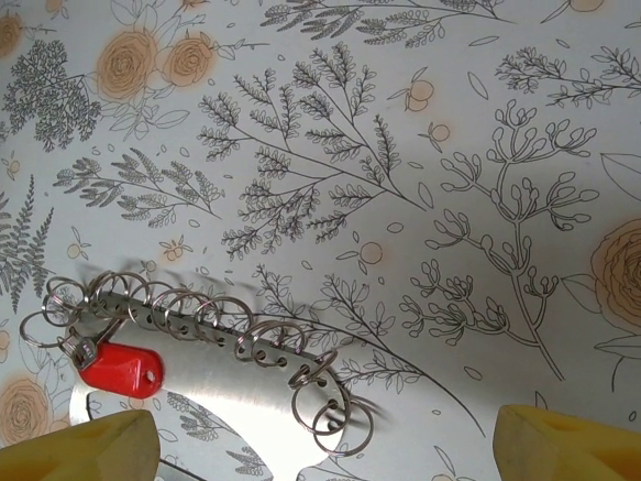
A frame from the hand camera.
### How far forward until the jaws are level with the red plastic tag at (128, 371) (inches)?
3.5 inches

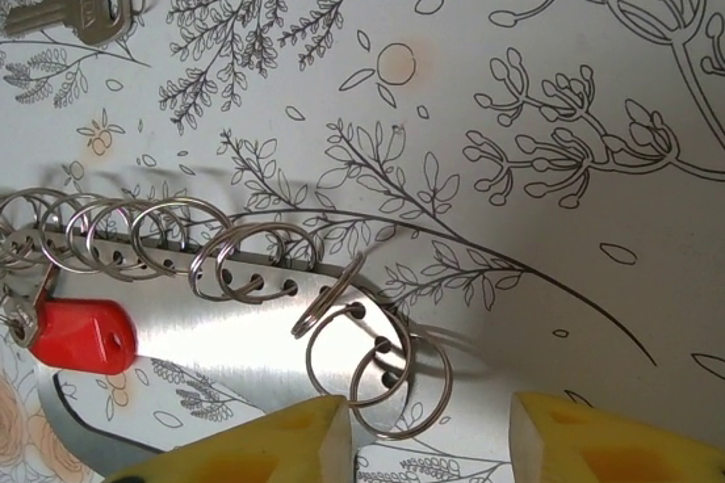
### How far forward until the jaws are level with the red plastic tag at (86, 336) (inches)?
2.1 inches

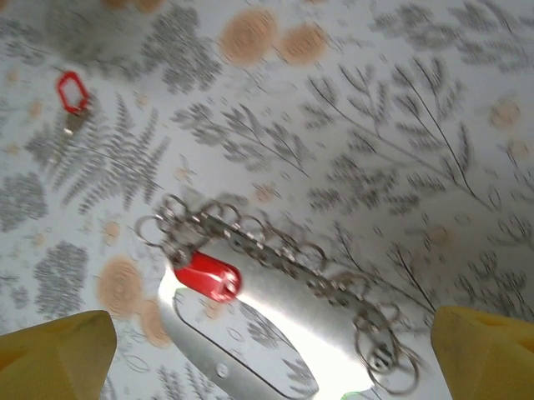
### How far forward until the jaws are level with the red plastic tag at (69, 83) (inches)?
9.1 inches

